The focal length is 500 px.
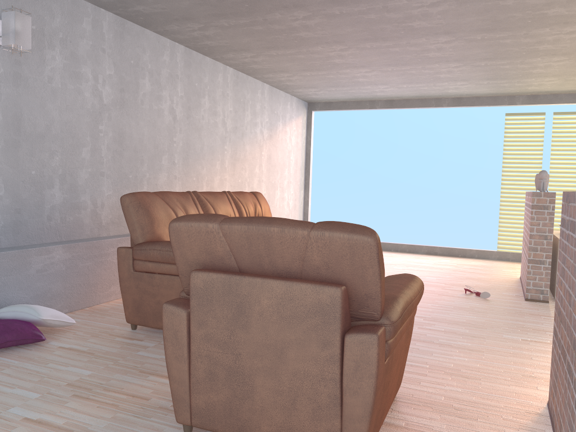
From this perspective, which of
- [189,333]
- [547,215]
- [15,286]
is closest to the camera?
[189,333]

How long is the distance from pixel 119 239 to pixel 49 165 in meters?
0.86

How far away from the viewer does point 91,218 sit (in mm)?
4236

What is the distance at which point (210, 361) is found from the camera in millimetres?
1934

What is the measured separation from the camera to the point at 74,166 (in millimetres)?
4030

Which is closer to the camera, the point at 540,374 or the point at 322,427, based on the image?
the point at 322,427

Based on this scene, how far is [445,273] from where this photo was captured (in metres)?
6.22

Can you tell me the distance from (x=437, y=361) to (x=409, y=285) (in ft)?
3.50

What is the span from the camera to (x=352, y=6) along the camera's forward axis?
156 inches

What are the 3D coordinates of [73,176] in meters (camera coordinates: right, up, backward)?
(-1.73, 0.32, -4.03)

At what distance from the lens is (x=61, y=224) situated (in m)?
3.94

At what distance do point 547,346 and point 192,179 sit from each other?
3.80 meters

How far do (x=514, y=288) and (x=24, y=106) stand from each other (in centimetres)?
497

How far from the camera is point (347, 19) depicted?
427 centimetres

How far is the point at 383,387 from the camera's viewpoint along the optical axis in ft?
6.02

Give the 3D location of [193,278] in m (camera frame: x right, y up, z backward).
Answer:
(-0.36, -0.24, -1.93)

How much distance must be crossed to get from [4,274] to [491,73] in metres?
5.57

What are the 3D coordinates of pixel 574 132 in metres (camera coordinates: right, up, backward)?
(4.10, 1.19, -7.13)

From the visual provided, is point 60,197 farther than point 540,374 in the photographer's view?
Yes

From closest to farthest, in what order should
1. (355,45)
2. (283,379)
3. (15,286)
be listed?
(283,379) < (15,286) < (355,45)

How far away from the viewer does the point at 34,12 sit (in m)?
3.61

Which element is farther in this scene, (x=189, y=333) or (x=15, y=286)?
(x=15, y=286)

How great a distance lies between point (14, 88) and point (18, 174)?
1.99ft
